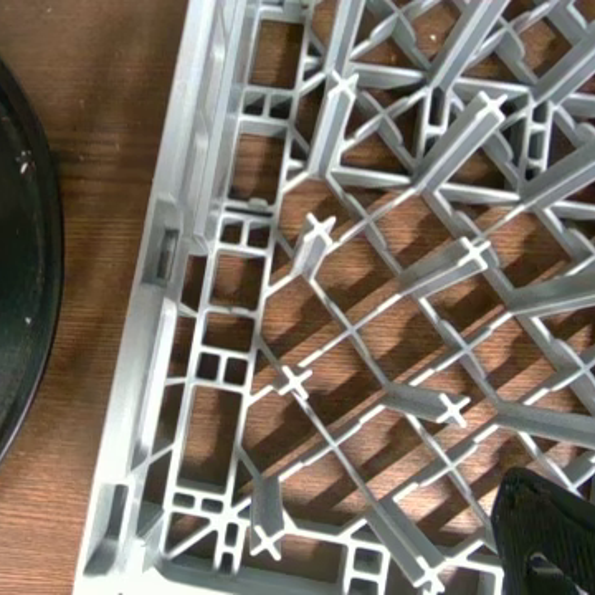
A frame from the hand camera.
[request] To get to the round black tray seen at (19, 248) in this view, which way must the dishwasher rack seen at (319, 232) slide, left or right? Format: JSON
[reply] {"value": "left"}
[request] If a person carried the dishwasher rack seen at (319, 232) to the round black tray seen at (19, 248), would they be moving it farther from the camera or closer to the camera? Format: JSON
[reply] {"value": "farther"}
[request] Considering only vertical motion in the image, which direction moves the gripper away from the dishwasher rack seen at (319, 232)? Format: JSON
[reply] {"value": "down"}
